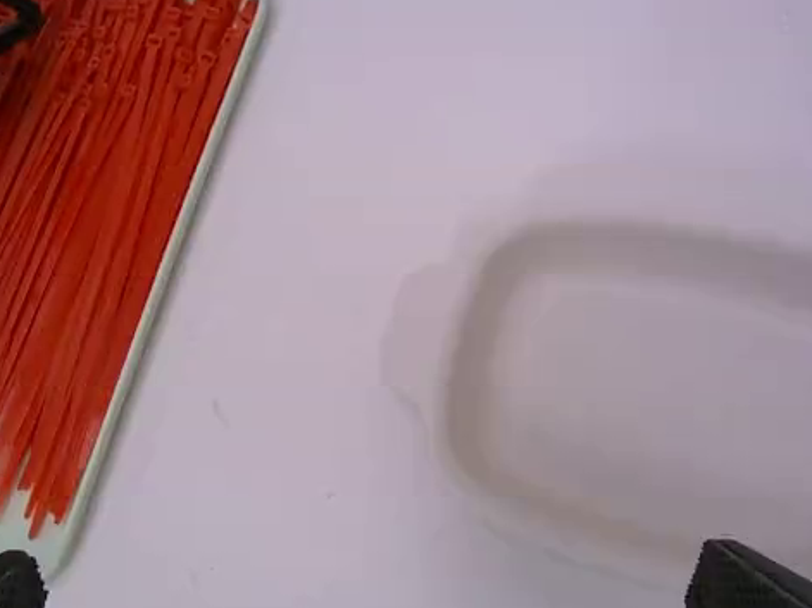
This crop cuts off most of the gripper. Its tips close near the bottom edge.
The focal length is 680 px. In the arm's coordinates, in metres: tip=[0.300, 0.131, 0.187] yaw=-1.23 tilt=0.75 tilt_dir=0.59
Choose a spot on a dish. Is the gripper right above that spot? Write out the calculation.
Dish: pixel (568, 243)
Going straight down, the gripper lands at: (479, 543)
Gap right in the picture ~ 0.047 m
Gap up in the picture ~ 0.130 m
Picture right, in the arm's axes = (cos(yaw), sin(yaw)) = (cos(-1.23), sin(-1.23)) = (0.334, -0.942)
Picture up, in the arm's axes = (-sin(yaw), cos(yaw)) = (0.942, 0.334)
Move = gap right * picture right + gap up * picture up = 0.047 * (0.334, -0.942) + 0.130 * (0.942, 0.334) = (0.138, -0.001) m
New position = tip + move = (0.300, 0.131) + (0.138, -0.001) = (0.438, 0.130) m
Distance to move = sqrt(0.138**2 + (-0.001)**2) = 0.138 m
Lined up (within 0.02 m)? 0.138 >= 0.02, so no
